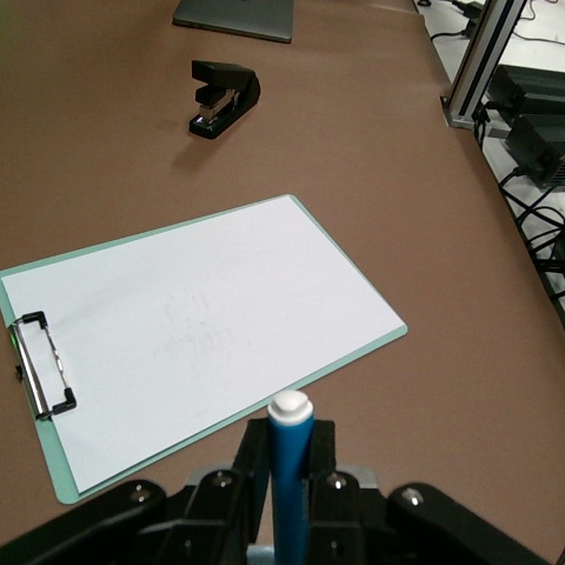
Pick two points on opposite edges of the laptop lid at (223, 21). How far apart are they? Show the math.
Physical size ≈ 22.4 cm
Edge pixels: (173, 21), (292, 21)
Apparent size = 292 - 173 = 119 px
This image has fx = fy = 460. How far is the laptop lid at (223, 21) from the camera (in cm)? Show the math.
Distance from the camera = focal length · physical size / apparent size = 460 · 22.4 / 119 = 86.6 cm
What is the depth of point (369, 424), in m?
0.368
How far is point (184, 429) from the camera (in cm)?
33.5
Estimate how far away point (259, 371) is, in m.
0.379
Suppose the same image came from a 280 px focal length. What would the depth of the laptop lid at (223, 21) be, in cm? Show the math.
Distance from the camera = focal length · physical size / apparent size = 280 · 22.4 / 119 = 52.7 cm
